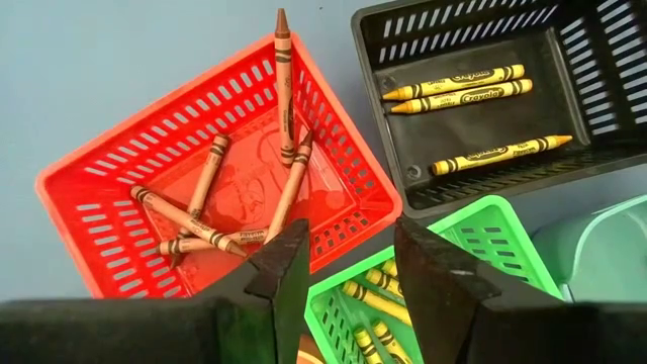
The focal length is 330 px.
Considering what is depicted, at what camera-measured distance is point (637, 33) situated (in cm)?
17.5

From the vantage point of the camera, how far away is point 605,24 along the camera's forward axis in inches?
7.40

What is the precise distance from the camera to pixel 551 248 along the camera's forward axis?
0.576 ft

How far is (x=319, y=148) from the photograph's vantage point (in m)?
0.216

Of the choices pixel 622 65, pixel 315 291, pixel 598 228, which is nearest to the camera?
pixel 315 291

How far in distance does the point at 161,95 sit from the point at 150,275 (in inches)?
4.72

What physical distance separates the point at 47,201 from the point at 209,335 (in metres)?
0.176

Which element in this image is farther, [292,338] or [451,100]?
[451,100]

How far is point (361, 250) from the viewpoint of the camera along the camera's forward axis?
0.697ft

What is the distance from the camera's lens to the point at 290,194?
0.202 m

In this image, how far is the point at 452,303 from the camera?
6.9 centimetres

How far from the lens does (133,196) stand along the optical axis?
20.7 cm

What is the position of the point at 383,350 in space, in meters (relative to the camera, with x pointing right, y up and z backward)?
(0.039, -0.105, -0.202)

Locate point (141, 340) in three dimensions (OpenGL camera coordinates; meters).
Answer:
(-0.019, -0.017, -0.035)

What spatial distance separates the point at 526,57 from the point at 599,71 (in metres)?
0.041

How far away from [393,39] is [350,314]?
0.557 feet

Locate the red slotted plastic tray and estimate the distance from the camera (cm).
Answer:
(92, 216), 17.7 cm

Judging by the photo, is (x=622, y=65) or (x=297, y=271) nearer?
(x=297, y=271)
